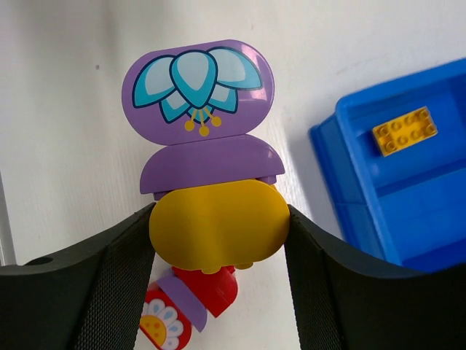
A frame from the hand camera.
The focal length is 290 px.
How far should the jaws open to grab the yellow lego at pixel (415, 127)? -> 0.032 metres.
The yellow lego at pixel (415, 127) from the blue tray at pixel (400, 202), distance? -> 0.081 metres.
